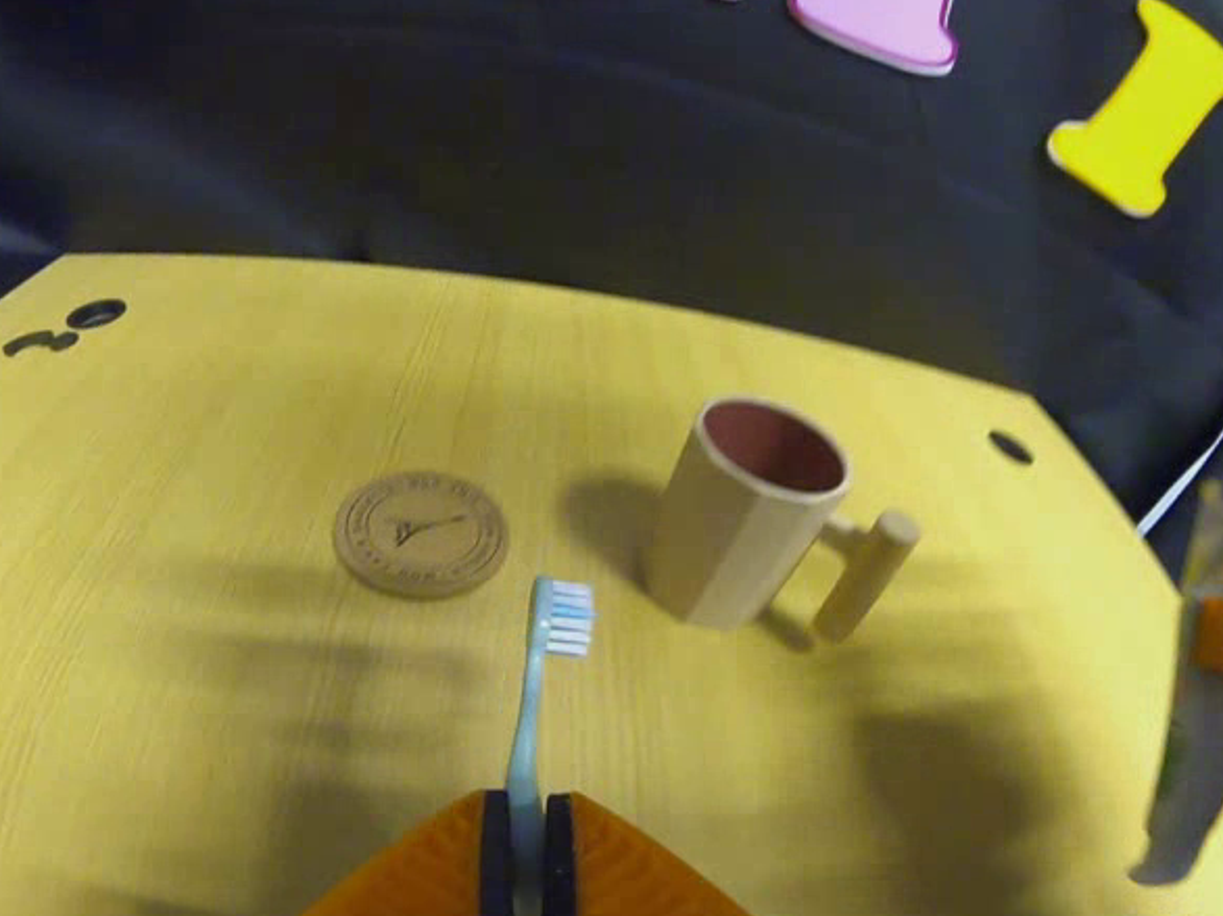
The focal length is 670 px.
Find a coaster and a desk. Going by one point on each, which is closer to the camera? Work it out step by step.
Coaster: at (420, 535), depth ≈ 34.9 cm
Desk: at (36, 662), depth ≈ 24.3 cm
Depths: 24.3 < 34.9
Closer: desk
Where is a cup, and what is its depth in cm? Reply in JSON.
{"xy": [746, 512], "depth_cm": 27.3}
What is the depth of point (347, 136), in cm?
43.6
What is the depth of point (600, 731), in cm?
28.2
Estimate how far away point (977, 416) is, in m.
0.601
